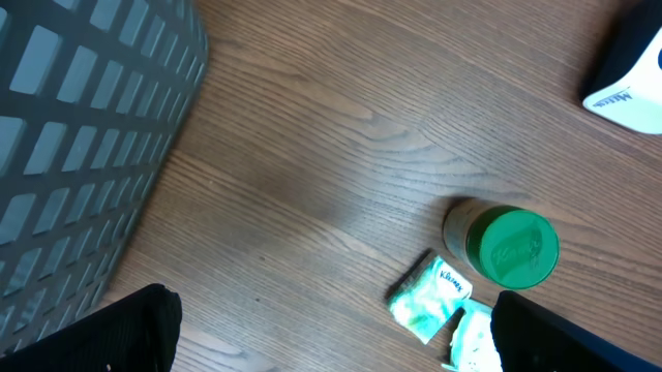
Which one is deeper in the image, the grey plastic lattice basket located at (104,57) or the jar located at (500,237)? jar
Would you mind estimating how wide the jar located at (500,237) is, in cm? 5.9
